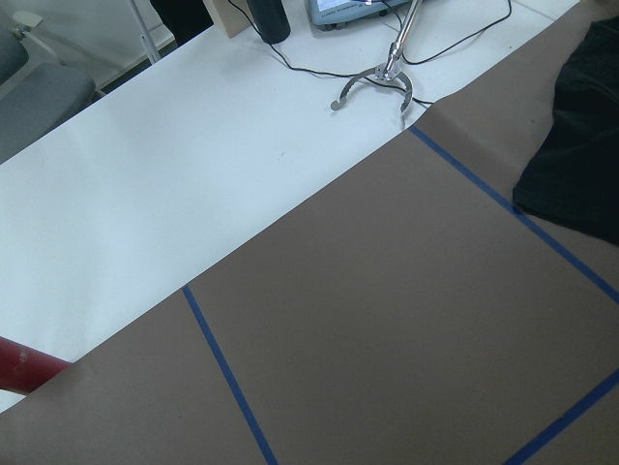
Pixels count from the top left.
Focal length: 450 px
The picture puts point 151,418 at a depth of 55.2 cm.
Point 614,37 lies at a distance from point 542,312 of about 44.0 cm.
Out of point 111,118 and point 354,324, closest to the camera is point 354,324.
